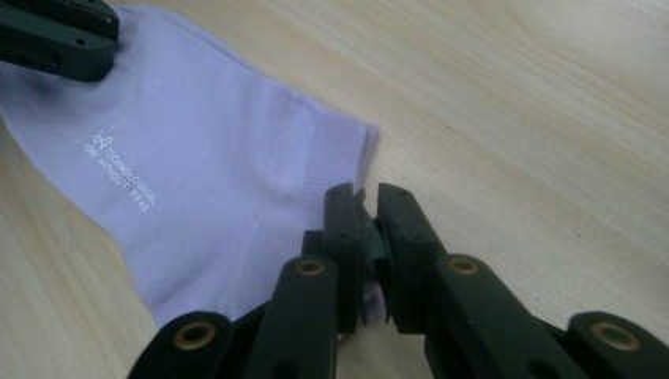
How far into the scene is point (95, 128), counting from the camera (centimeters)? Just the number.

14.9

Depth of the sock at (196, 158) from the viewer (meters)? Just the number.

0.137

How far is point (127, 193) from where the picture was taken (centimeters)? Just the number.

13.5

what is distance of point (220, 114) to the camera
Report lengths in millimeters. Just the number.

141

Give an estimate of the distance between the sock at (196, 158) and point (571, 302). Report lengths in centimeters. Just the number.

13.8

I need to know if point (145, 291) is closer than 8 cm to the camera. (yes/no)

no

